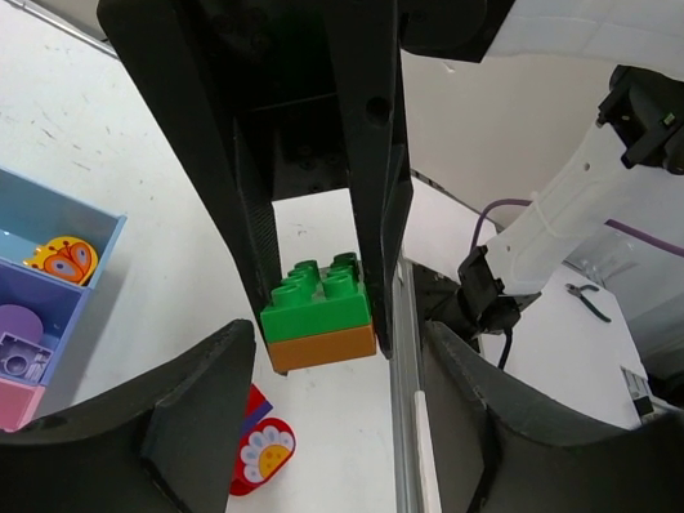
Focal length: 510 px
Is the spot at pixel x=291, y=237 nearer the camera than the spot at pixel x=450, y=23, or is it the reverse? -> The spot at pixel x=450, y=23.
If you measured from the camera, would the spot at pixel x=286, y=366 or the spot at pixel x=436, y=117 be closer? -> The spot at pixel x=286, y=366.
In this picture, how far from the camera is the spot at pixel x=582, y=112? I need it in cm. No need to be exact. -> 76 centimeters.
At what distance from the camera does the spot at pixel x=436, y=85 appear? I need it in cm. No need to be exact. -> 74 centimeters.
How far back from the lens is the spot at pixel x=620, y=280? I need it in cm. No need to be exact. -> 108 centimeters.
